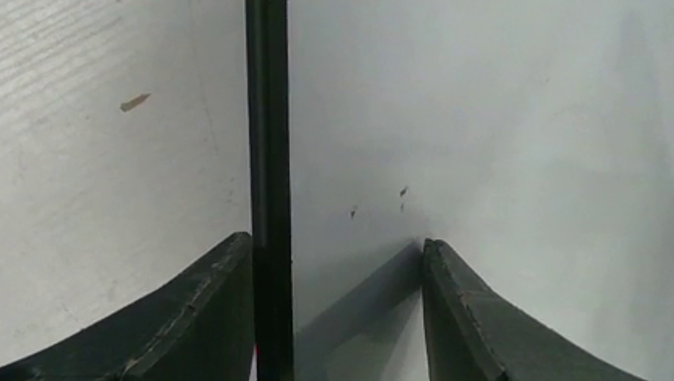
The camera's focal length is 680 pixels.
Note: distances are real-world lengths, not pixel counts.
[INFO] the spot at (x=25, y=342) / the spot at (x=428, y=5) distance: 9.2 in
[INFO] the spot at (x=25, y=342) range from camera: 11.3 in
[INFO] sensor-to-spot at (x=245, y=137) distance: 11.4 in
[INFO] farthest of the spot at (x=421, y=146) and the spot at (x=463, y=366): the spot at (x=421, y=146)
[INFO] nearest to cam (the spot at (x=584, y=156)|the spot at (x=428, y=5)): the spot at (x=428, y=5)
[INFO] range the spot at (x=245, y=137) to the spot at (x=584, y=156): 5.7 in
[INFO] real distance the spot at (x=463, y=366) to the spot at (x=101, y=137): 8.6 in
[INFO] viewer distance to the spot at (x=101, y=137): 10.8 in
